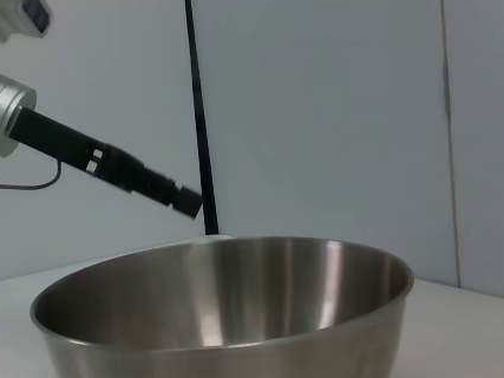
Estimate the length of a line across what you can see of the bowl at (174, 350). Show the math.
Real size ≈ 17.2 cm
Edges: (50, 350), (396, 350)
Apparent size = 396 - 50 = 346 px
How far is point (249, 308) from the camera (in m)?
0.504
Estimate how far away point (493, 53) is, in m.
0.573
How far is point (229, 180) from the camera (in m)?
0.949
